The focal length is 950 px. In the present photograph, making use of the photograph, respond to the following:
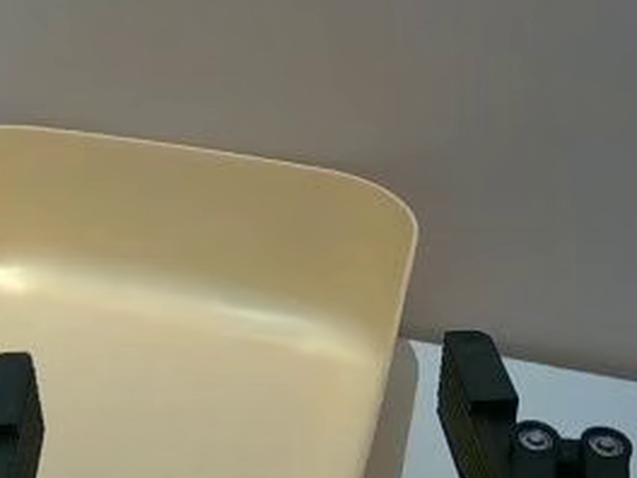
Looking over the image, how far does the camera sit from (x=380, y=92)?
0.423 m

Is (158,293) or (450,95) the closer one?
(450,95)

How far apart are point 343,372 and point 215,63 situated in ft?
0.500

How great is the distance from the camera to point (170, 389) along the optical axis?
1.380 ft

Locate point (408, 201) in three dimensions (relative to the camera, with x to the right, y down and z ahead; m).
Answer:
(0.041, -0.018, 0.445)

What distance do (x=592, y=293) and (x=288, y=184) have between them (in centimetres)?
14.7

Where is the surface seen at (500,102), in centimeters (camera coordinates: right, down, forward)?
(7.8, -5.9, 41.6)

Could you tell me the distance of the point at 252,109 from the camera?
438mm

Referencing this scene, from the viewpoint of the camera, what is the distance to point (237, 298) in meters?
0.460

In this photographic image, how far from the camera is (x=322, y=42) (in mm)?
417

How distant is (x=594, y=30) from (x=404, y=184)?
106mm

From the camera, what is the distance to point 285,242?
0.446 meters

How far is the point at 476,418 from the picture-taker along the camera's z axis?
16.9 cm

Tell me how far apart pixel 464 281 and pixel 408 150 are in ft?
0.230

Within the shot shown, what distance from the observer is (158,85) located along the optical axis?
44.0 centimetres

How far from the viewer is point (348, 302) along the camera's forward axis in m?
0.447

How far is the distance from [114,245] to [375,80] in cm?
15.1

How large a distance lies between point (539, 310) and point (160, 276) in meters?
0.180

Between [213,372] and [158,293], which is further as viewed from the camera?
[158,293]

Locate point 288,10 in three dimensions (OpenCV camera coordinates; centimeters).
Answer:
(-1.3, -10.1, 41.3)

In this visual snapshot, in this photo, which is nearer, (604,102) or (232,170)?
(604,102)
